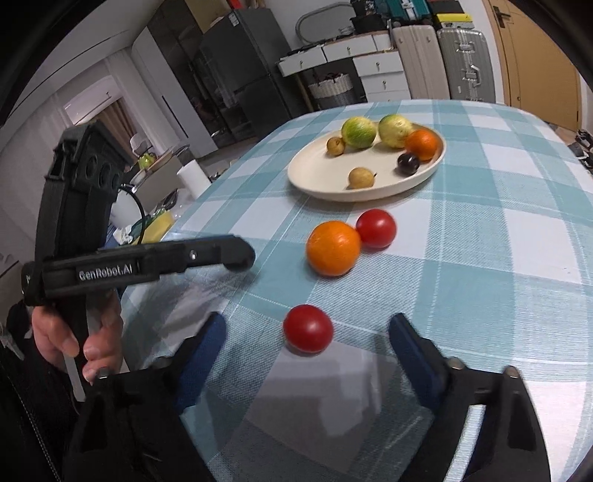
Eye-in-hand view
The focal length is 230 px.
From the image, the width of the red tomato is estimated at 31 millimetres.
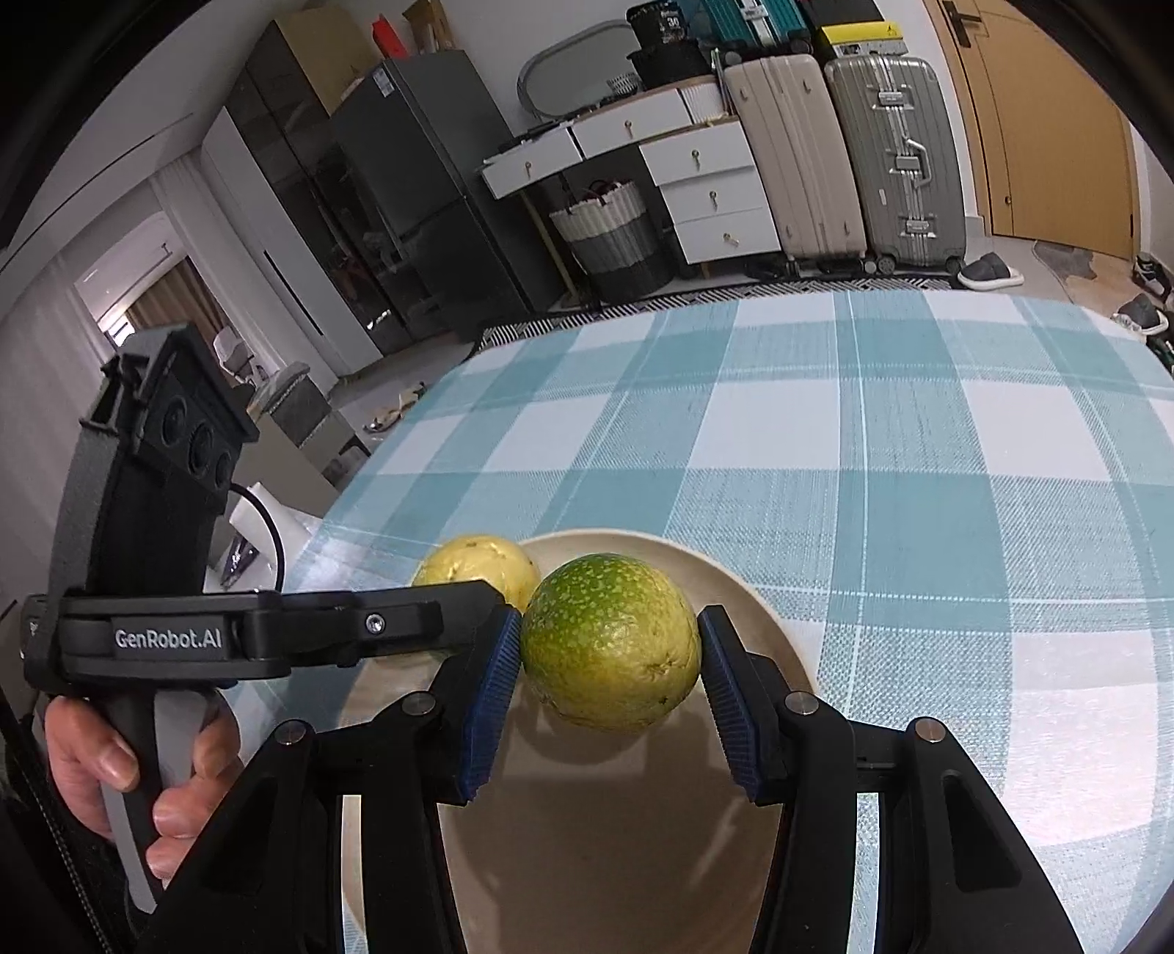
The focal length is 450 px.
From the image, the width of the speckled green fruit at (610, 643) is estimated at 45 millimetres.
